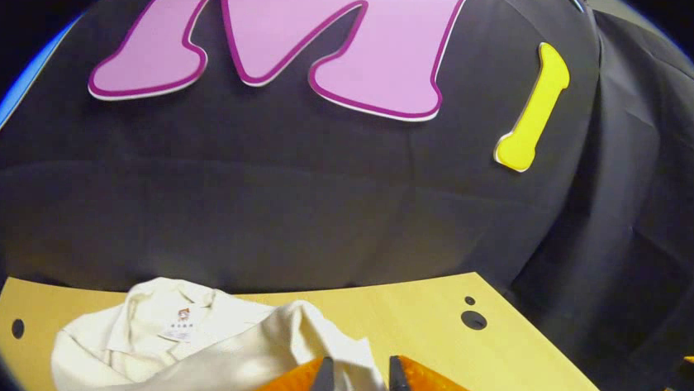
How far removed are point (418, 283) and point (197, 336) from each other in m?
0.413

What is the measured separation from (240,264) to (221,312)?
86mm

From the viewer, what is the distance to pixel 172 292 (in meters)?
0.306

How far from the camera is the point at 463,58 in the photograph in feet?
0.867

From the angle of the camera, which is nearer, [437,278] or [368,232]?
[368,232]

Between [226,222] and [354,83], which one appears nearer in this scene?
[354,83]

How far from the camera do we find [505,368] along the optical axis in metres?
0.284

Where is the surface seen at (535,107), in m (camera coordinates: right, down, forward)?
(0.317, -0.192, 0.350)

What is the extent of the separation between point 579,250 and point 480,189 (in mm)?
474

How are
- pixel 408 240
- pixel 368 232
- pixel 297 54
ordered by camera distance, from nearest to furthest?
pixel 297 54, pixel 368 232, pixel 408 240

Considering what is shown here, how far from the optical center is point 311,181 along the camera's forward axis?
299 mm

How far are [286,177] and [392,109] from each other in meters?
0.143

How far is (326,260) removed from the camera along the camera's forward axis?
384 mm

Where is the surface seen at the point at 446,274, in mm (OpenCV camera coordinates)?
(220, 193, 527)

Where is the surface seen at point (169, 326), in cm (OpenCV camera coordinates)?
(-24.7, 18.4, 25.6)

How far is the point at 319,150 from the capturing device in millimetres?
279

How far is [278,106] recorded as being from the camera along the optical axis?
0.775 ft

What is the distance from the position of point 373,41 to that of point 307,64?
70 millimetres

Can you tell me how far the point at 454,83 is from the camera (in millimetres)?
283

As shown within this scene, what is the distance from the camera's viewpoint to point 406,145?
31.3 cm

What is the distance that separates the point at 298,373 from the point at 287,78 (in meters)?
0.255

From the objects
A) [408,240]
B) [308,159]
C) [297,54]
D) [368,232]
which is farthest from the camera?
[408,240]
